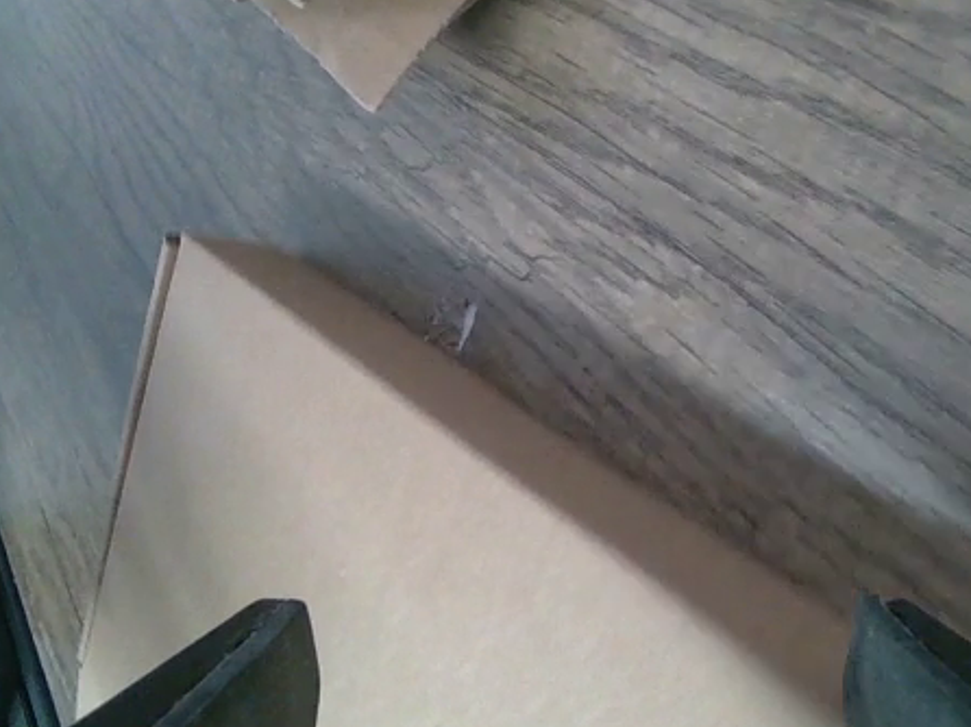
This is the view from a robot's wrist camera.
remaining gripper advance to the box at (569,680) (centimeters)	2
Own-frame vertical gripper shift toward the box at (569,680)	down
